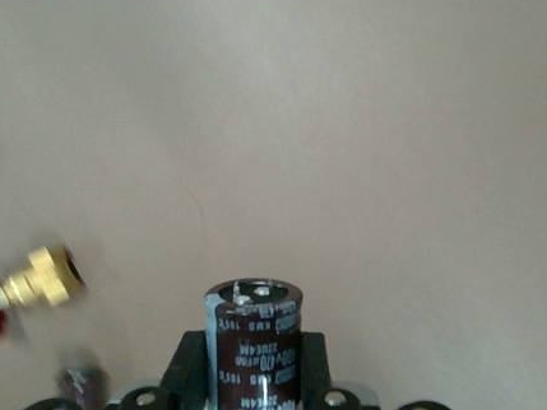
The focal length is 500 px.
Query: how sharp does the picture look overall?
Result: a bit soft and grainy
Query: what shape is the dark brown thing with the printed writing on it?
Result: it's a cylinder with a round, flat top.
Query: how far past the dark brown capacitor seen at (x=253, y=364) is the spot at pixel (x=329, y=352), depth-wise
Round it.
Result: About 0.21 m
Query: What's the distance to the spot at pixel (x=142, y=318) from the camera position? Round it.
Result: About 0.36 m
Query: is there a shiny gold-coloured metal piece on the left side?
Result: yes, there is
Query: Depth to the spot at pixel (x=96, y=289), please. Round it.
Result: About 0.36 m
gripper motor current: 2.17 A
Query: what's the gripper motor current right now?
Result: 2.17 A
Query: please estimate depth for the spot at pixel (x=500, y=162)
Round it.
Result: About 0.33 m
